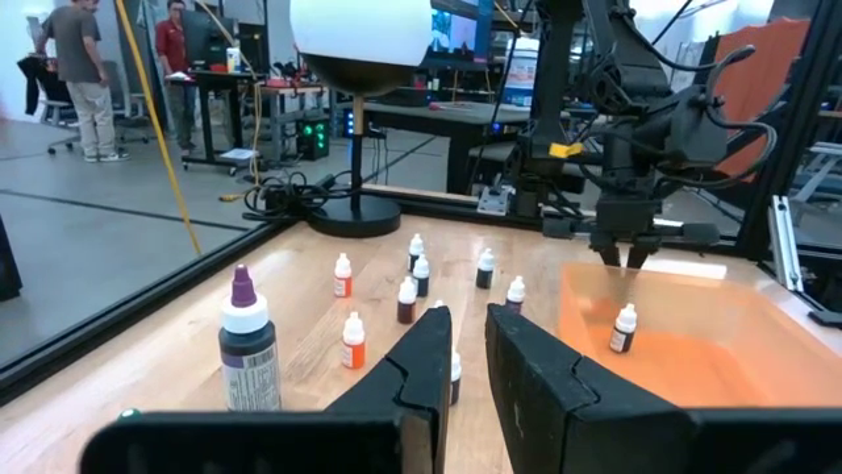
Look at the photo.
* **the dark food coloring bottle at column 408, row 287 forward offset from fingertips along the gripper's pointing direction (inches):** 11
* **the small food coloring bottle at column 355, row 333 forward offset from fingertips along the gripper's pointing direction (inches):** 8
* **the dark food coloring bottle at column 408, row 287 L-R distance from jaws (inches; count right as positive):** -1
* **the small food coloring bottle at column 355, row 333 sideways distance from gripper (inches; count right as positive):** -3
